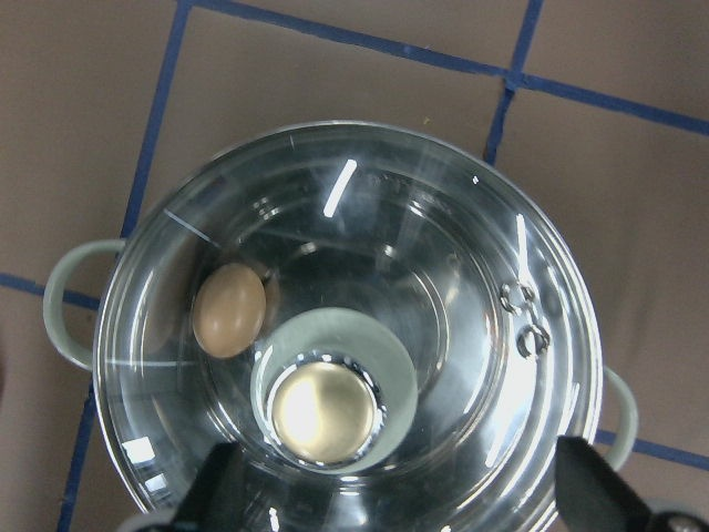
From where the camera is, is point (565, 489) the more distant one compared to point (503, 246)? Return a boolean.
false

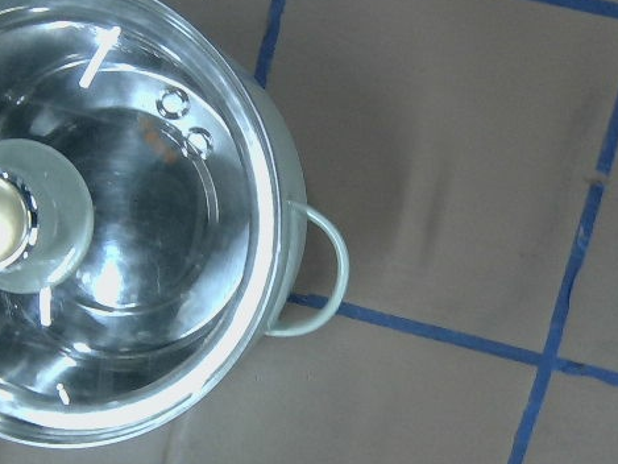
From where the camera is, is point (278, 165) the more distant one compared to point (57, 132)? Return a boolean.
false

